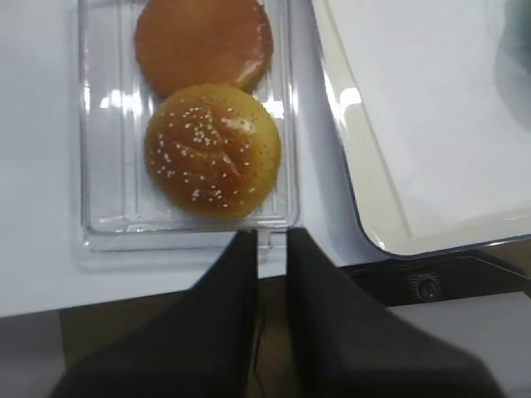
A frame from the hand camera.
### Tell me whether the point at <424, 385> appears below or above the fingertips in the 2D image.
Below.

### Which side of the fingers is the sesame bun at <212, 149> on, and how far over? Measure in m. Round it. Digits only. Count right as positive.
-0.03

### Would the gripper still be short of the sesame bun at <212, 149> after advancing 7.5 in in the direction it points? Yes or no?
No.

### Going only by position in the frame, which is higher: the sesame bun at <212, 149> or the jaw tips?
The sesame bun at <212, 149>.

